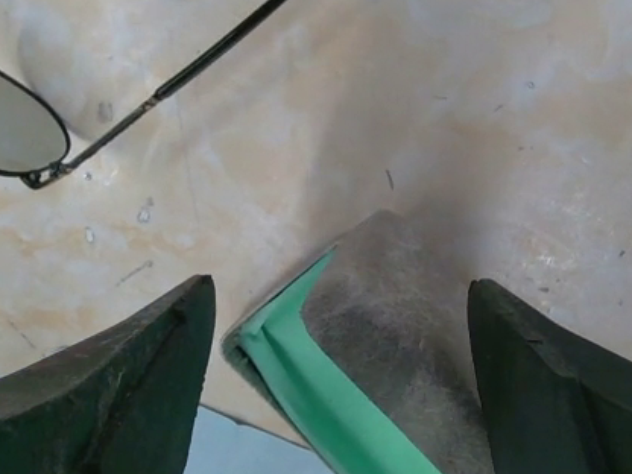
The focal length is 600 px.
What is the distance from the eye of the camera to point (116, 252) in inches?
9.09

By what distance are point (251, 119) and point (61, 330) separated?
0.381ft

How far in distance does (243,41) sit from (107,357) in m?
0.137

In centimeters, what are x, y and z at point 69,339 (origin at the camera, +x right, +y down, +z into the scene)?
(-9.8, 4.0, 24.5)

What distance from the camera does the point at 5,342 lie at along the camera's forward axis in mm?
250

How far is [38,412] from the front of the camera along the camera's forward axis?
7.0cm

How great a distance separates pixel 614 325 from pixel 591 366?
13.6cm

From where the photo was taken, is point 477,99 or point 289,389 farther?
point 289,389

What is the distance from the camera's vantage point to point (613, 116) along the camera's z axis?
0.612ft

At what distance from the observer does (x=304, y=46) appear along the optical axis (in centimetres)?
19.8

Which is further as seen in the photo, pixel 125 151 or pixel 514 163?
pixel 125 151

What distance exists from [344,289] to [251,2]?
113 millimetres

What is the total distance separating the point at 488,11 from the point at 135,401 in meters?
0.157

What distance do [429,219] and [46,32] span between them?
15.1cm

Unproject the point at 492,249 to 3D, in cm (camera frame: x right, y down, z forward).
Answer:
(6.2, 0.4, 20.5)

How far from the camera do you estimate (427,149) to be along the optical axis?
20.0 cm

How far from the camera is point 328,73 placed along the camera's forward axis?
19.9 cm

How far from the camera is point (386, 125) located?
0.658 ft

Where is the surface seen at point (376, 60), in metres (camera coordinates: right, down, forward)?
(0.020, -0.059, 0.195)

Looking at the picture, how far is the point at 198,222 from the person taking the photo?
0.222 metres

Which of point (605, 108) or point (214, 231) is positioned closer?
point (605, 108)
